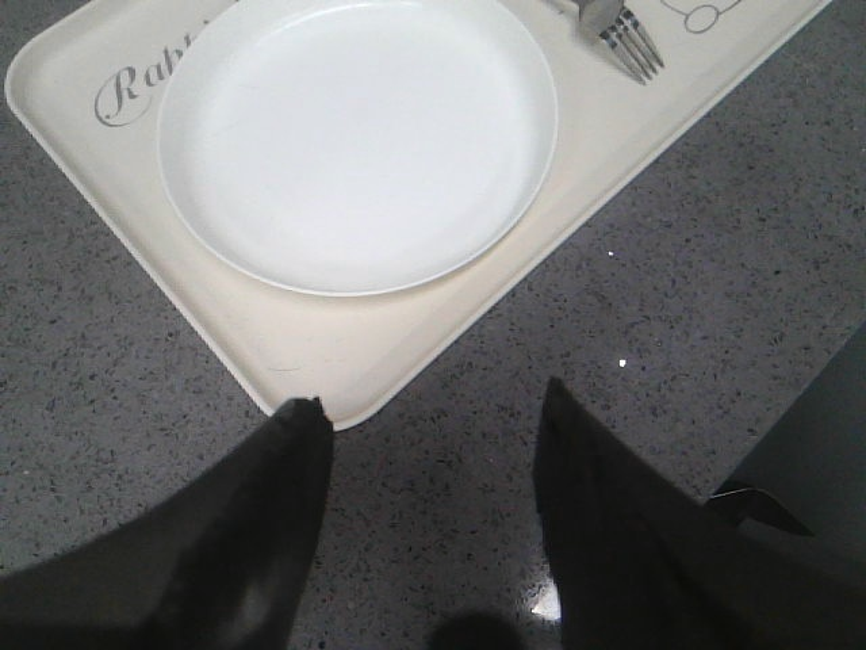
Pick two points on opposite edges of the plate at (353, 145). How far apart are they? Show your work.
Actual span ~ 18.0 cm
Edges: (158, 147), (554, 147)
Apparent span = 554 - 158 = 396 px
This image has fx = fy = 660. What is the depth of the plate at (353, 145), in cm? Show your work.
Depth = focal length * actual span / apparent span = 660 * 18.0 / 396 = 30.0 cm
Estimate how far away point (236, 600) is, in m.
0.080
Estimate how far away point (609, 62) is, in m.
0.336
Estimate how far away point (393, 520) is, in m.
0.257
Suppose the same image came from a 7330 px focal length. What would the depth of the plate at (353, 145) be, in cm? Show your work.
Depth = focal length * actual span / apparent span = 7330 * 18.0 / 396 = 333.2 cm
